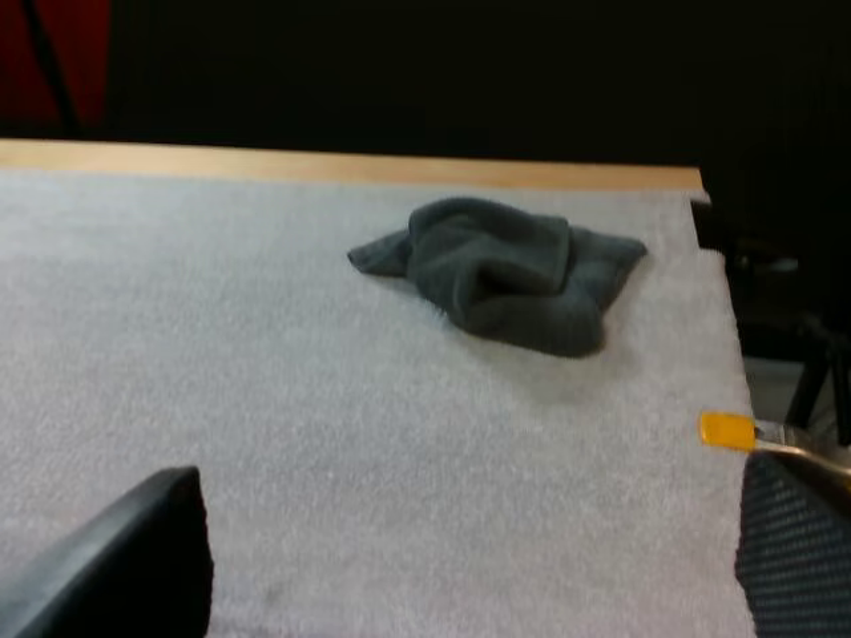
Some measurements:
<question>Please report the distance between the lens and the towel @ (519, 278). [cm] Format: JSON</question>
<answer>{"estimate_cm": 60.4}</answer>
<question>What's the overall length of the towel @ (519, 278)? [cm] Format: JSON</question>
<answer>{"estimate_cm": 21.1}</answer>
